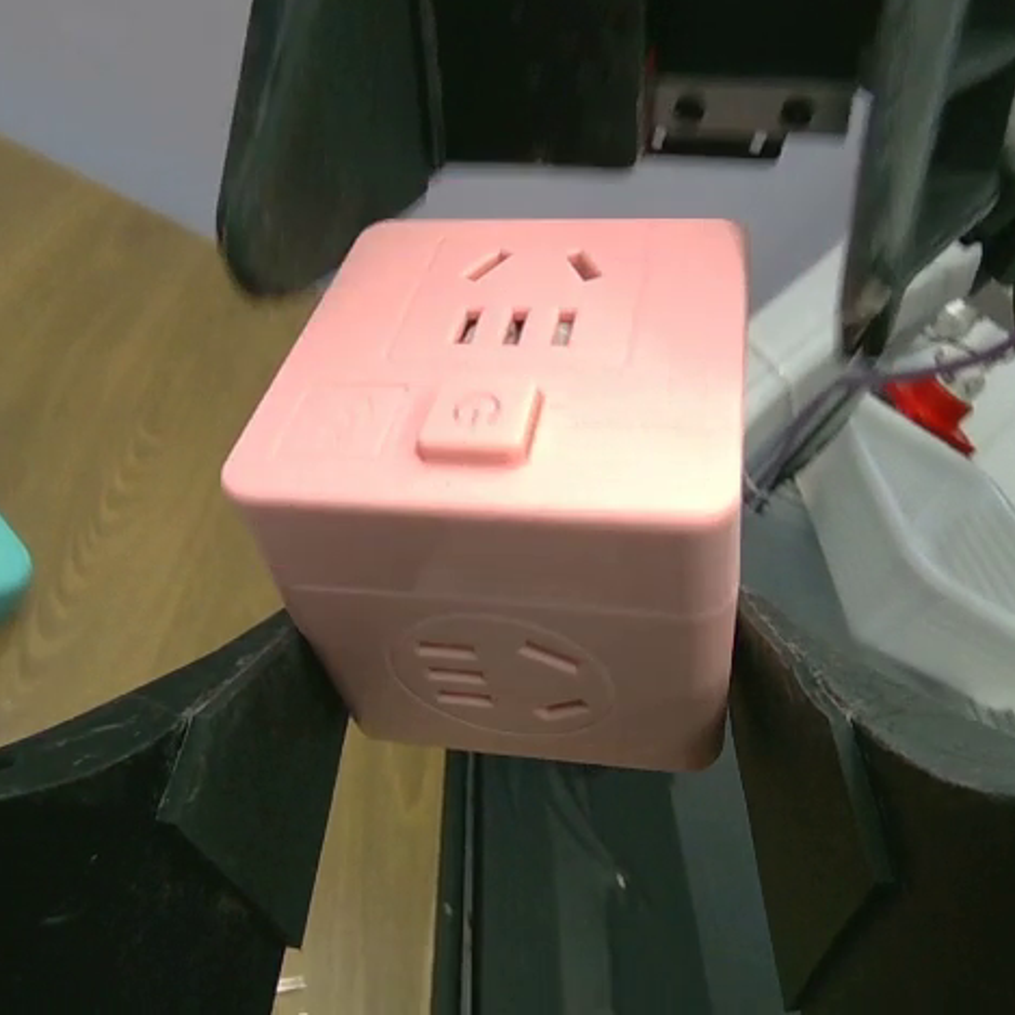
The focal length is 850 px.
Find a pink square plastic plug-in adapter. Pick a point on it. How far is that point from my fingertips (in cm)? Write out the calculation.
Where the fingertips would meet: pixel (539, 600), depth ~ 14.9 cm
Pink square plastic plug-in adapter: pixel (483, 472), depth ~ 9.0 cm
Forward = object depth - fingertip depth = 9.0 - 14.9 = -5.9 cm
Right of the fingertips ~ -0.4 cm
Down from the fingertips ~ -2.0 cm
Total distance = sqrt(forward**2 + right**2 + down**2) = sqrt((-5.9)**2 + (-0.4)**2 + (-2.0)**2) = 6.2 cm
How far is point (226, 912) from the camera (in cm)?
9.1
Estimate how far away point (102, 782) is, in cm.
6.9
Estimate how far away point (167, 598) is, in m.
0.401
